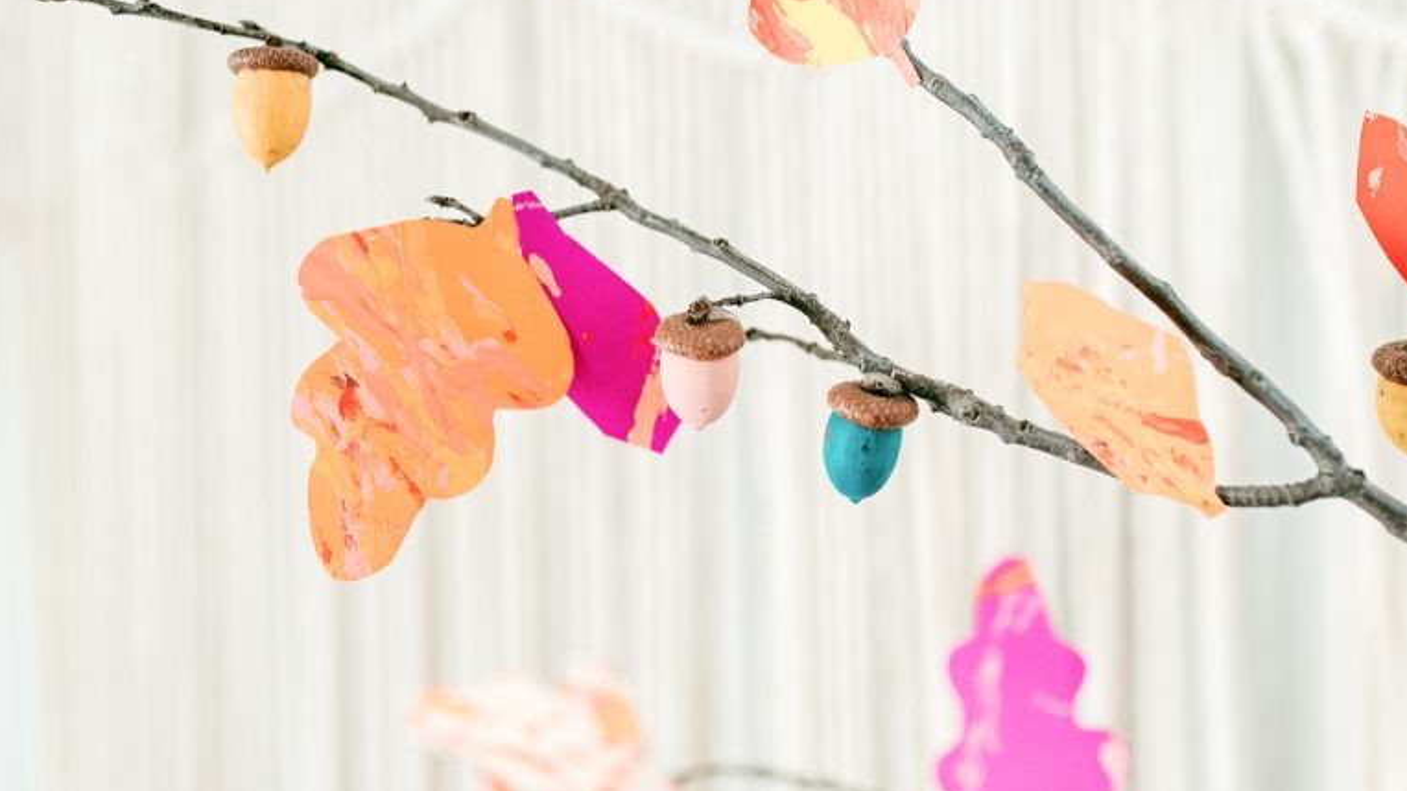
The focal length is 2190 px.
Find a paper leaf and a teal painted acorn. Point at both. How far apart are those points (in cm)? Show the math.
Paper leaf: pixel (415, 373), depth ≈ 43.0 cm
Teal painted acorn: pixel (865, 434), depth ≈ 42.7 cm
Offset in the image plane ≈ 8.9 cm
Depth offset = 43.0 − 42.7 = 0.3 cm
Straight-line distance = √(offset in the image plane² + depth offset²) = √(8.9² + 0.3²) = 8.9 cm
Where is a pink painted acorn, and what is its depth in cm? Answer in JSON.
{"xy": [701, 362], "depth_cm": 42.1}
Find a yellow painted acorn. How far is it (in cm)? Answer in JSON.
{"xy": [270, 100], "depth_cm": 45.2}
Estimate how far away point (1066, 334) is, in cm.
40.3
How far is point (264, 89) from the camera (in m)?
0.451
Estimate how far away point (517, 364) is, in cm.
42.8
